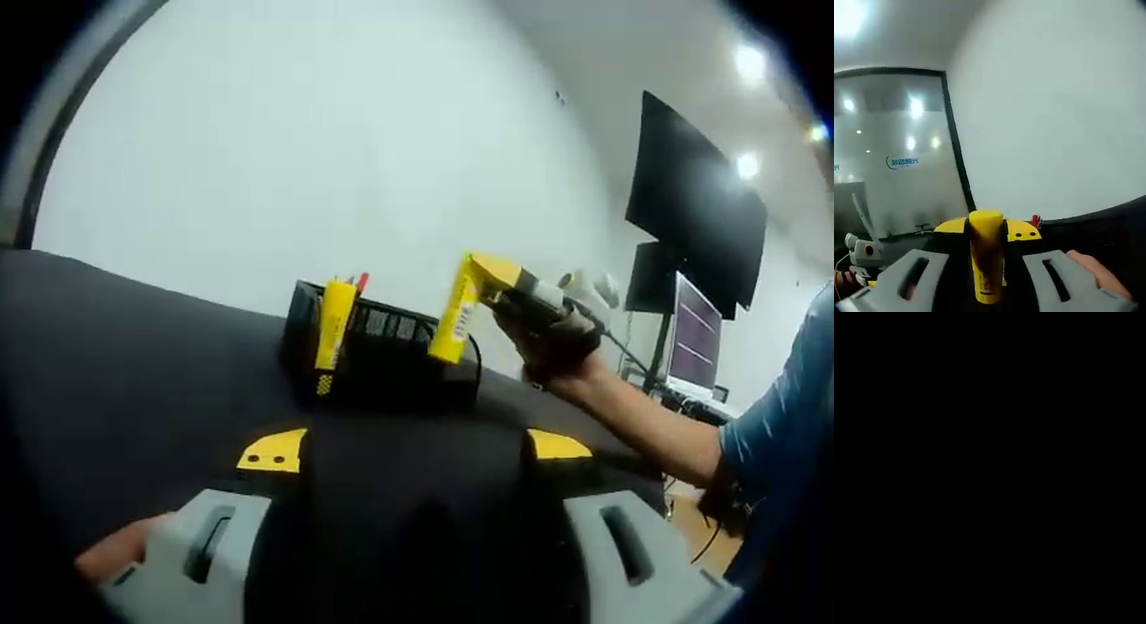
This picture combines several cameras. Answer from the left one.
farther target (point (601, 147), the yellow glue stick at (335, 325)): point (601, 147)
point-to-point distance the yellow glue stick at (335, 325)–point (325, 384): 0.06 m
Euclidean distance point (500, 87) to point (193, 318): 1.24 m
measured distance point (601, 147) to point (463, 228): 1.76 m
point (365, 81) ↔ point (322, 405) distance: 0.74 m
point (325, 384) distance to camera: 0.24 m
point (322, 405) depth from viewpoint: 0.23 m
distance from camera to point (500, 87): 0.82 m
